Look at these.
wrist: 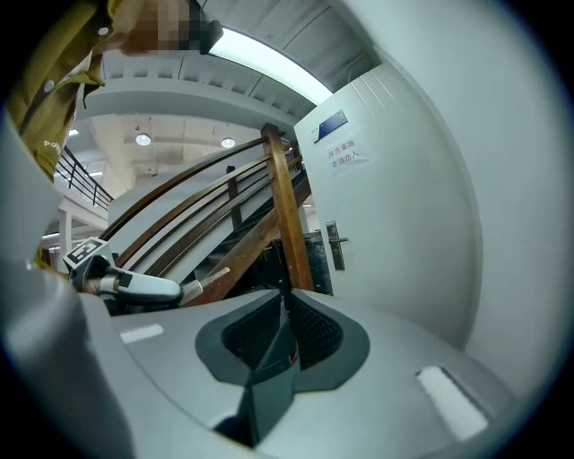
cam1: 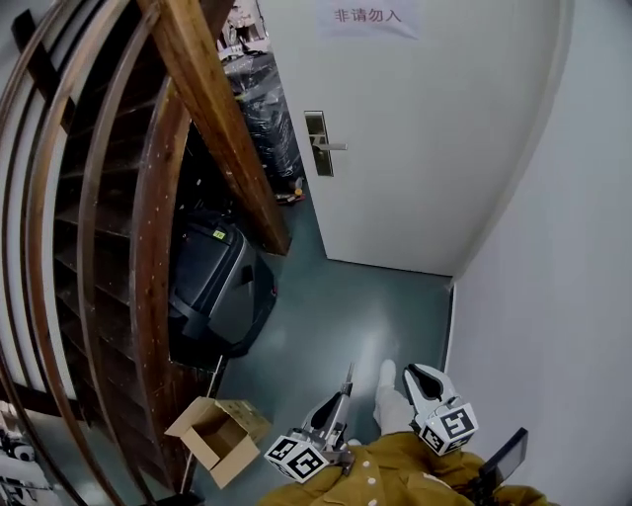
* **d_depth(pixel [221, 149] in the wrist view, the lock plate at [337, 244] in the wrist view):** 1.62 m
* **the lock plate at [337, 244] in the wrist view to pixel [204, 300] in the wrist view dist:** 1.02 m
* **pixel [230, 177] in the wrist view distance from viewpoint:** 0.97 m
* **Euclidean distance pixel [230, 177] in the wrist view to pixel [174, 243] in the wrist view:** 1.58 m
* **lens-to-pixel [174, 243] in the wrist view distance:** 1.69 m
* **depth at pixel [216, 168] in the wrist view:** 2.42 m
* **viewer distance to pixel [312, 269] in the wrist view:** 1.69 m
